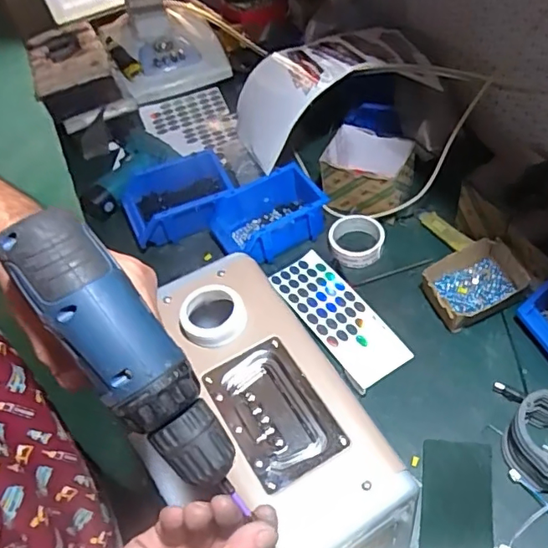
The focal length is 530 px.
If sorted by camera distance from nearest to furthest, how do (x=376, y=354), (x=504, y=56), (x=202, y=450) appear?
(x=202, y=450) → (x=376, y=354) → (x=504, y=56)

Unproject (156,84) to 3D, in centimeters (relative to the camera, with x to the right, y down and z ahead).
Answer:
(-23.2, -37.9, 122.9)

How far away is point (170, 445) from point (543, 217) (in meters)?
0.72

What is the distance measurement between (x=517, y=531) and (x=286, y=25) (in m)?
1.17

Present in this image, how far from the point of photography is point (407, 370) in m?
0.75

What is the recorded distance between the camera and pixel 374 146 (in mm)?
955

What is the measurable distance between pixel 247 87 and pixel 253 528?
1085 millimetres

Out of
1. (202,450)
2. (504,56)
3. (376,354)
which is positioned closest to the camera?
(202,450)

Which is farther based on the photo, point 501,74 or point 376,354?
point 501,74

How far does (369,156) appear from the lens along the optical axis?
38.09 inches

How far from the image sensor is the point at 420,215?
3.079 ft

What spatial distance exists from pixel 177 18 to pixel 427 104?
0.64 m

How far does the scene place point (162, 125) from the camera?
1193 mm

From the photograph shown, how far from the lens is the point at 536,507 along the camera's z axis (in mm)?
587

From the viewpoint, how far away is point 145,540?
34.8cm

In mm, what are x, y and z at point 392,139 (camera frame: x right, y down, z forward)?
(208, -220, 926)

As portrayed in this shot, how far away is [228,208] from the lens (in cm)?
96.8

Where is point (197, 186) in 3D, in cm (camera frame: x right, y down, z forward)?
(-12.8, -14.2, 100.1)

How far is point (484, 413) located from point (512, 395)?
5.0cm

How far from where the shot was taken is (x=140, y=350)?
0.30 m

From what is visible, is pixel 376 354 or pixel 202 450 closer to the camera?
pixel 202 450

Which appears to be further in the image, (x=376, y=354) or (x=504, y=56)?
(x=504, y=56)

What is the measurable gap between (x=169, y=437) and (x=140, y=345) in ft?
0.18
